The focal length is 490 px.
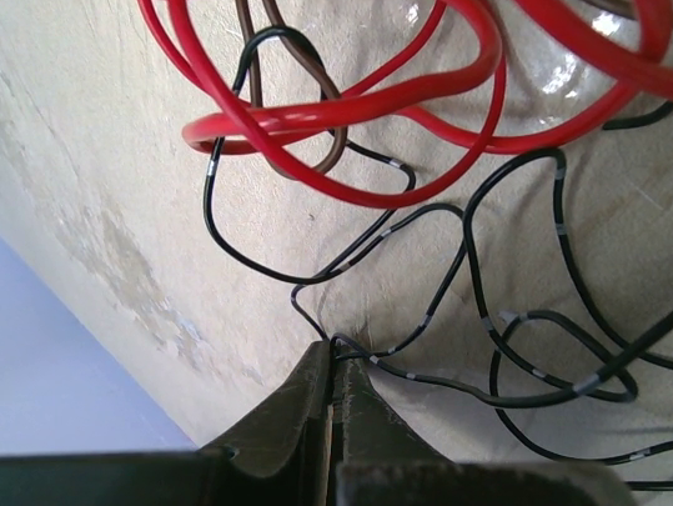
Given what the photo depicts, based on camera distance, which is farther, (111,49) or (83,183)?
(83,183)

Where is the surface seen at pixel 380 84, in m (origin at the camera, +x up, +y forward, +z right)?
(0.033, 0.095, 0.009)

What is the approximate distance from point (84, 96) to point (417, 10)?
15.0cm

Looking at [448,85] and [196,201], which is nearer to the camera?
[448,85]

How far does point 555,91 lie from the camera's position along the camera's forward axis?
7.4 centimetres

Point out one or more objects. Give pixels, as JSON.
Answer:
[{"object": "red strands", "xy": [331, 116]}, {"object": "black wire", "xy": [557, 196]}]

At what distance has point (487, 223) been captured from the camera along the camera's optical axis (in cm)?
9.4

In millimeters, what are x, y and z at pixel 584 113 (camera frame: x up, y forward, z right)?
(20, 68, 35)

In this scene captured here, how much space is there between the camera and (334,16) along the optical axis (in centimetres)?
9.5

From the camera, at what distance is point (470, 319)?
0.110 meters

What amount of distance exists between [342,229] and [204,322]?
117 millimetres

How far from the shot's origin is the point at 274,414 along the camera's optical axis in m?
0.090

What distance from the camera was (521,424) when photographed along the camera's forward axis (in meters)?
0.115

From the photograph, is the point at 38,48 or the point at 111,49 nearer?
the point at 111,49

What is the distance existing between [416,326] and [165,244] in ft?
0.403

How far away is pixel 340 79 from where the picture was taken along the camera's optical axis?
3.98 inches

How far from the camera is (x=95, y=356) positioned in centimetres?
44.4

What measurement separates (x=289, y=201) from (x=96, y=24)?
3.36 inches
